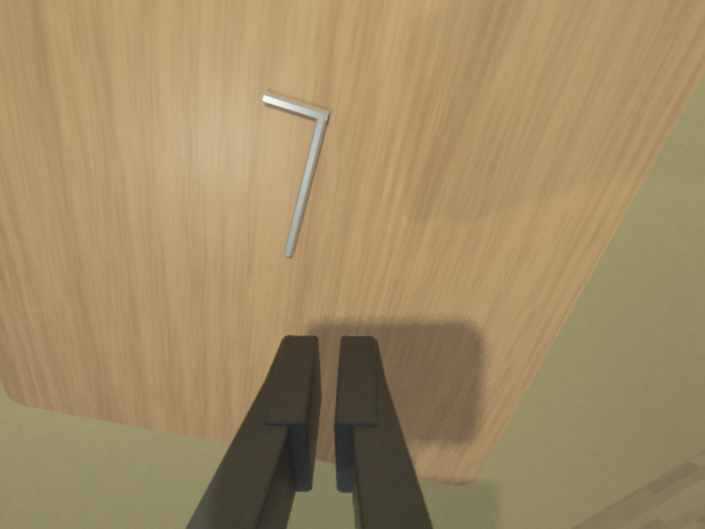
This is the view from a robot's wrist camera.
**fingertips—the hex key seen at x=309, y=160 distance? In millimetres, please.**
91 millimeters

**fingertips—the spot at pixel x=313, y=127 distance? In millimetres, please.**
98 millimeters

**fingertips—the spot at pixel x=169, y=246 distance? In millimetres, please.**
123 millimeters

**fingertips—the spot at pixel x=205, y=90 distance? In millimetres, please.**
121 millimeters

